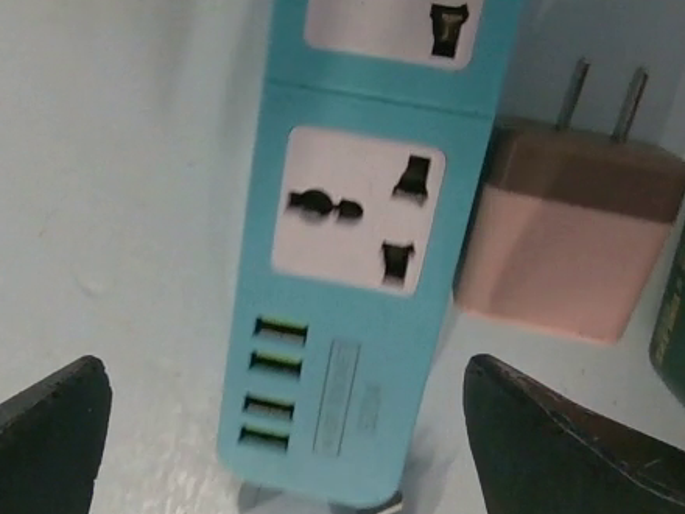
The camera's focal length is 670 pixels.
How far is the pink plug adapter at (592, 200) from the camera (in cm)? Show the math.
Physical size ~ 4.1 cm
Opposite edges: (486, 174), (675, 221)
Apparent size = sqrt((675 - 486)**2 + (221 - 174)**2) = 195 px
Depth = focal length * physical size / apparent size = 670 * 4.1 / 195 = 14.1 cm
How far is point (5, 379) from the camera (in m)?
0.217
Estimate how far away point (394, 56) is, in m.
0.135
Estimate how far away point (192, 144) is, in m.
0.179
